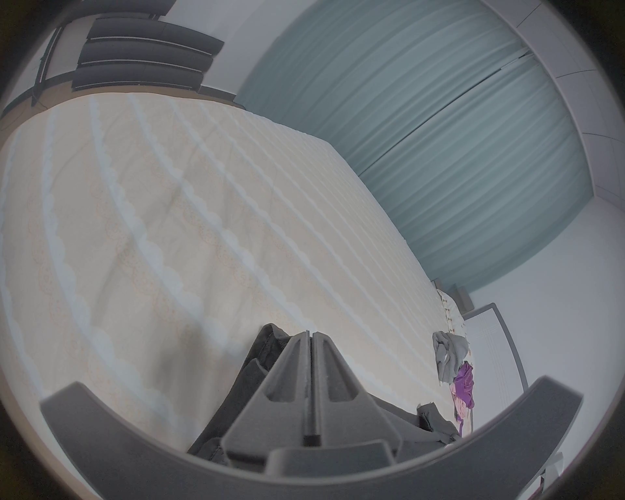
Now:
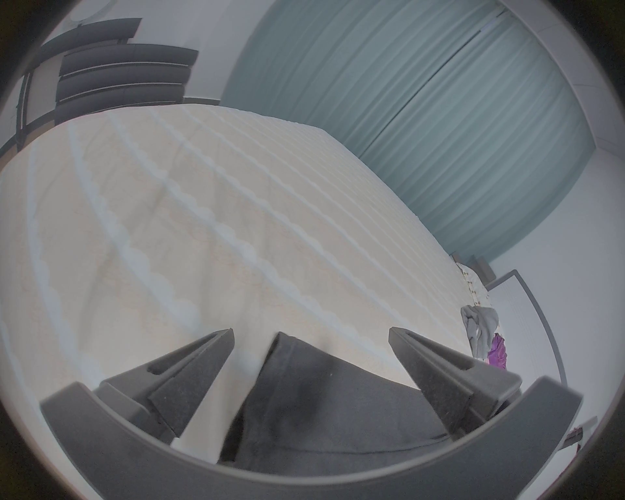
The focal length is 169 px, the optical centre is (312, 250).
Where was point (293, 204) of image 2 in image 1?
[290, 219]
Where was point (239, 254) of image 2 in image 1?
[239, 259]
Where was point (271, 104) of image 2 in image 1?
[284, 109]
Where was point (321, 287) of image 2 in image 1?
[304, 297]
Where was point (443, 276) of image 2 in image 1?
[420, 300]
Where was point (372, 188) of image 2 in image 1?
[366, 208]
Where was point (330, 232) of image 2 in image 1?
[319, 249]
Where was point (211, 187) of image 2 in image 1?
[221, 194]
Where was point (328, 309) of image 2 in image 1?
[308, 317]
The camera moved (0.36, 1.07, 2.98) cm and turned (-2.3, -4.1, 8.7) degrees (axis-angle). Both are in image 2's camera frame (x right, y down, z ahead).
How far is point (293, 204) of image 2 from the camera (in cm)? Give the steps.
In image 1: (290, 219)
Lens distortion: small
Without the rotation = (290, 219) rotated by (2.3, 4.1, -8.7) degrees = (297, 215)
Shift in y = 215 − 204 = 11 px
Pixels from centre = 215 − 250 = -35 px
Depth = (focal length × move down − pixels from centre × move ahead) / shift = (169 × 1.07 − (-35) × 2.98) / 11 = (180.83 − (-104.3)) / 11 = 285.13 / 11 = 25.9 cm
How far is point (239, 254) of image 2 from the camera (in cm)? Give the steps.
In image 1: (239, 259)
Lens distortion: small
Without the rotation = (239, 259) rotated by (2.3, 4.1, -8.7) degrees = (255, 262)
Shift in x = 255 − 239 = 16 px
Pixels from centre = 255 − 312 = -57 px
Depth = (focal length × move right − pixels from centre × move ahead) / shift = (169 × 0.36 − (-57) × 2.98) / 16 = (60.84 − (-169.86)) / 16 = 230.7 / 16 = 14.4 cm
